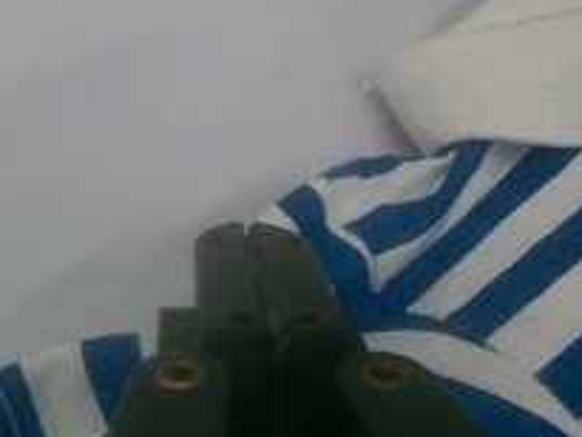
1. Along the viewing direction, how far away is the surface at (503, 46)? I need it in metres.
Depth: 0.151 m.
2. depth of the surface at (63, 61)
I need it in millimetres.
The surface at (63, 61) sits about 155 mm away.
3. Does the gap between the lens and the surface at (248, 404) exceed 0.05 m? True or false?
true
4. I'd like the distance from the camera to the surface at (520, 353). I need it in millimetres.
It's roughly 107 mm from the lens.
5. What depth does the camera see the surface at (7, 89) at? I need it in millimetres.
Close to 146 mm.
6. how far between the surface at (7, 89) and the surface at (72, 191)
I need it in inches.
Straight line: 1.4 in.
